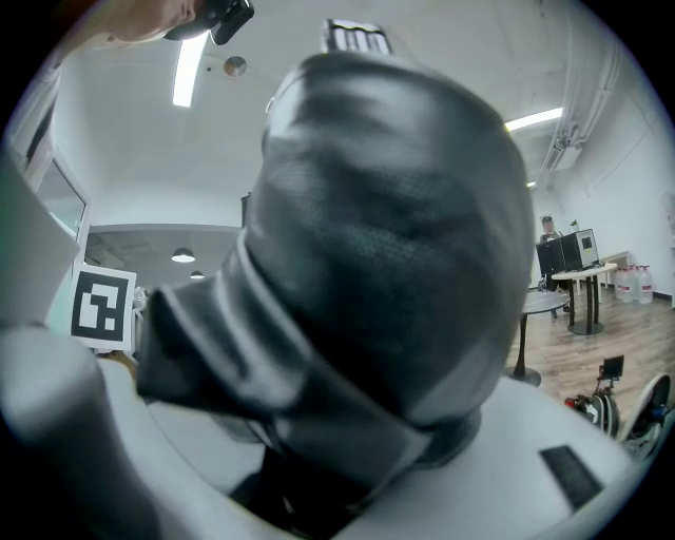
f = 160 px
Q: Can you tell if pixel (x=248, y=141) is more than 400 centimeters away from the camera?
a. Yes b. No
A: b
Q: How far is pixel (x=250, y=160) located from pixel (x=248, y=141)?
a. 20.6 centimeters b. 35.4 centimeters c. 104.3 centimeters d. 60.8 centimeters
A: b
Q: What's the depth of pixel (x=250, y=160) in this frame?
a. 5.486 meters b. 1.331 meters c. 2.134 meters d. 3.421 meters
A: c
